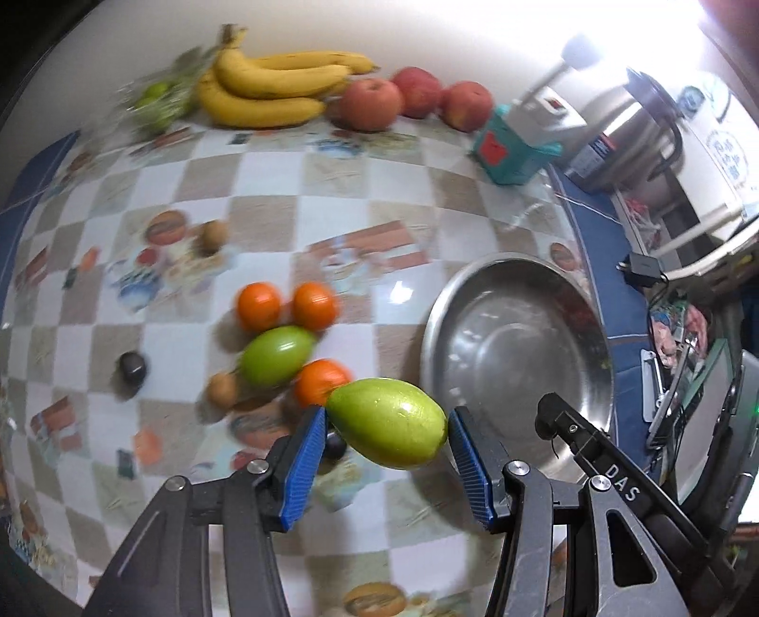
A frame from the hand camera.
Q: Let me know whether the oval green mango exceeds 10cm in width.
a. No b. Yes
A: a.
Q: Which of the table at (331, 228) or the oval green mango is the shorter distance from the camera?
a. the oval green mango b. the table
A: a.
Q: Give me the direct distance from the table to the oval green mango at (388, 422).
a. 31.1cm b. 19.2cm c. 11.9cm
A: b.
